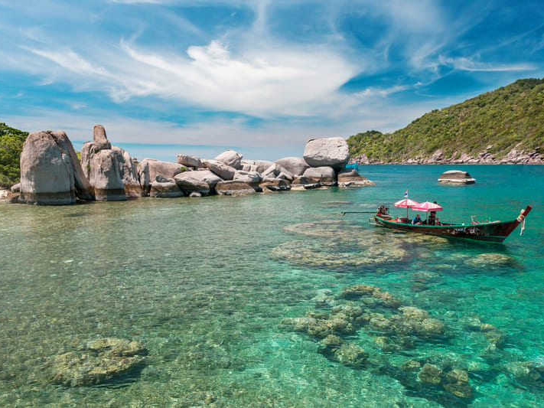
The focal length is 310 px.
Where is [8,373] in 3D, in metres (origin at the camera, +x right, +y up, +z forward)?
(-5.85, -3.77, 6.80)

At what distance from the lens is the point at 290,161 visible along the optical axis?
206ft

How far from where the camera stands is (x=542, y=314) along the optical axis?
9.85 m

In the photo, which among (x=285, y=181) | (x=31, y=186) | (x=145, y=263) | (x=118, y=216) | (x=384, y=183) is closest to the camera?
(x=145, y=263)

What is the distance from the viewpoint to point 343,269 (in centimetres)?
1420

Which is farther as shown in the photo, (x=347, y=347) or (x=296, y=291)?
(x=296, y=291)

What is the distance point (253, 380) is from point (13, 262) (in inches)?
572

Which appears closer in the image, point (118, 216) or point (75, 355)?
point (75, 355)

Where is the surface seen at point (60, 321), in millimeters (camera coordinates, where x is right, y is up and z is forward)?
(-6345, -3517, 9231)

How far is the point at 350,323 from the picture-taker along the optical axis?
9.29m

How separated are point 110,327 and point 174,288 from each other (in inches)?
126

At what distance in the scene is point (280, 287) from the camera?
12046 mm

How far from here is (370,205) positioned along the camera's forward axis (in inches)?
1446

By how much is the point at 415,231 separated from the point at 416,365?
15.6m

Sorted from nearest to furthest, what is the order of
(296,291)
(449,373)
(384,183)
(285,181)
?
(449,373)
(296,291)
(285,181)
(384,183)

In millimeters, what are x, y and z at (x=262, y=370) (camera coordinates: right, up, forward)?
(-234, -3837, 7191)

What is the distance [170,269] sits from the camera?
14.3 m

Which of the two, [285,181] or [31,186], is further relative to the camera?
[285,181]

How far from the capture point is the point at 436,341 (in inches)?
327

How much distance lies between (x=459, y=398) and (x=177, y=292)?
8974 millimetres

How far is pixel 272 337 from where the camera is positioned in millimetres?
8540

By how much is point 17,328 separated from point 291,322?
791 cm

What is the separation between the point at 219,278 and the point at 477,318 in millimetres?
9155
